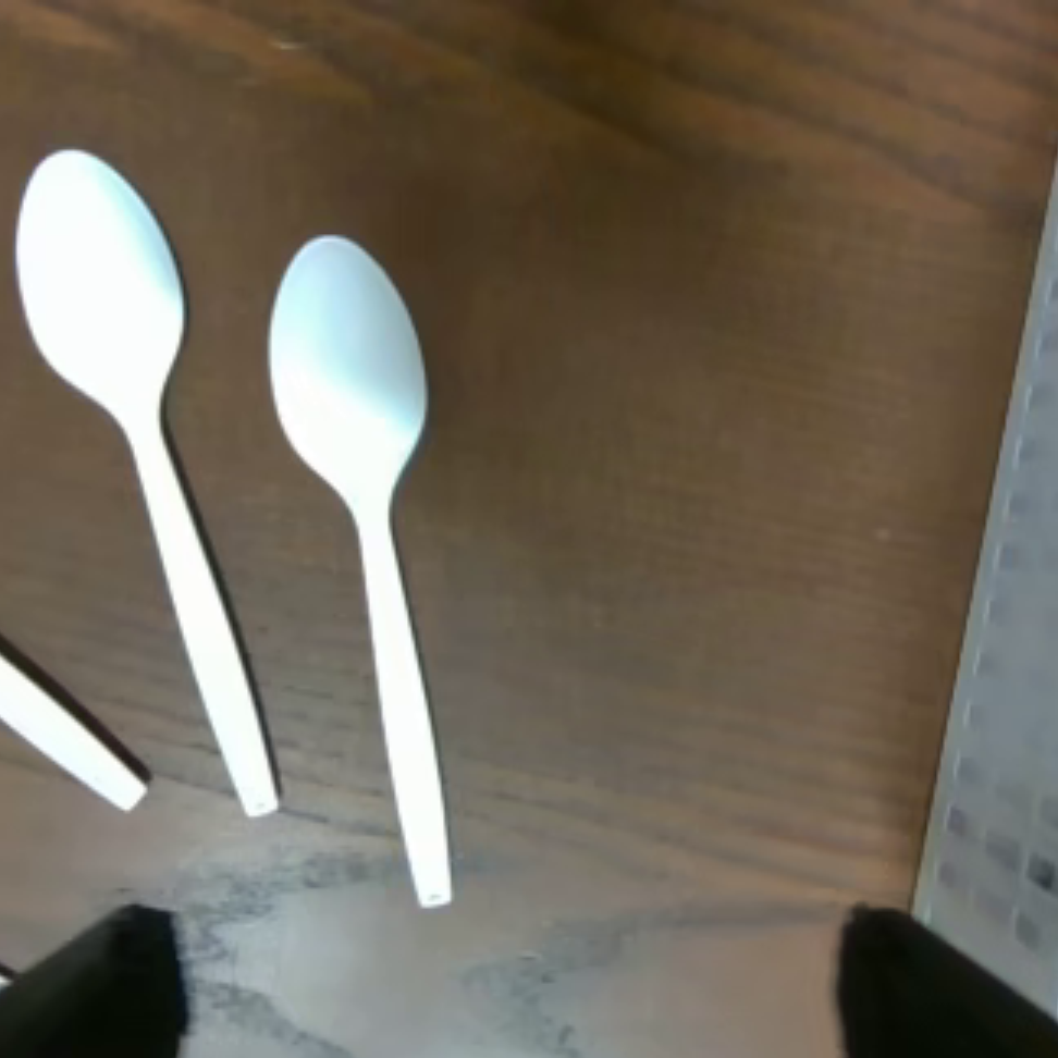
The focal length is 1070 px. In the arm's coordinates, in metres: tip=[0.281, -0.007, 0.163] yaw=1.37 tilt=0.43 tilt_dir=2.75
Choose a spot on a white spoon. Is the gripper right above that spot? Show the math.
White spoon: pixel (347, 364)
Where the gripper would land: (432, 698)
Offset right in the image ≈ -0.022 m
Offset up in the image ≈ 0.083 m
Image right, in the arm's axes = (cos(yaw), sin(yaw)) = (cos(1.37), sin(1.37)) = (0.199, 0.980)
Image up, in the arm's axes = (-sin(yaw), cos(yaw)) = (-0.980, 0.199)
Move = offset right × image right + offset up × image up = -0.022 × (0.199, 0.980) + 0.083 × (-0.980, 0.199) = (-0.086, -0.005) m
New position = tip + move = (0.281, -0.007) + (-0.086, -0.005) = (0.195, -0.012) m
Length of the move = √((-0.086)² + (-0.005)²) = 0.086 m
Lined up (within 0.02 m)? 0.086 ≥ 0.02, so no
